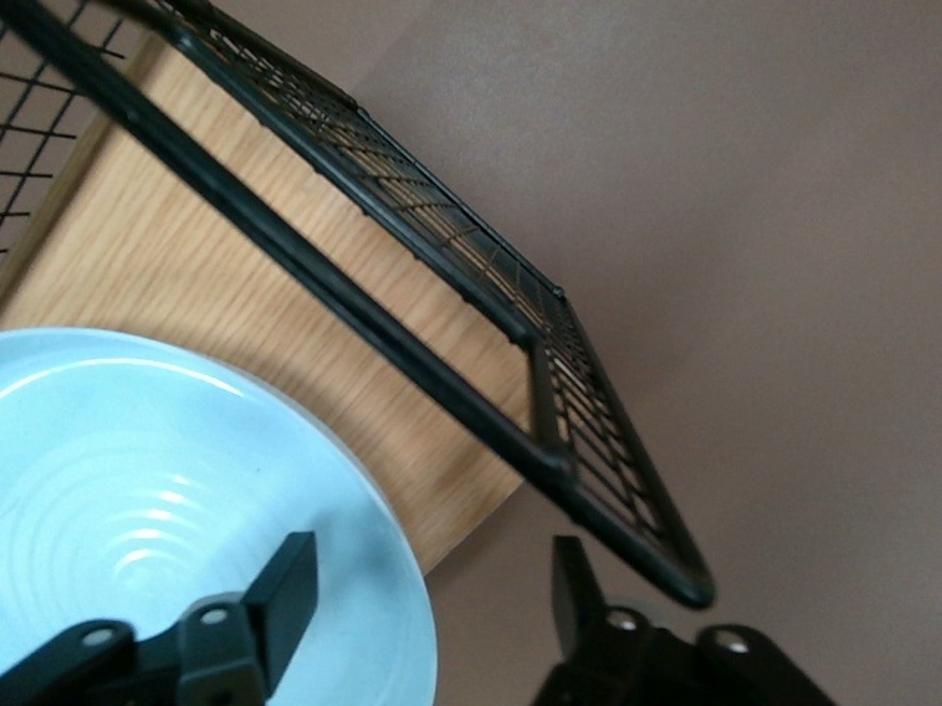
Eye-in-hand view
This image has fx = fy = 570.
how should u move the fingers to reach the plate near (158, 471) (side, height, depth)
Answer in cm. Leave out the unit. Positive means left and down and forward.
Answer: 8.3, -2.5, 0.7
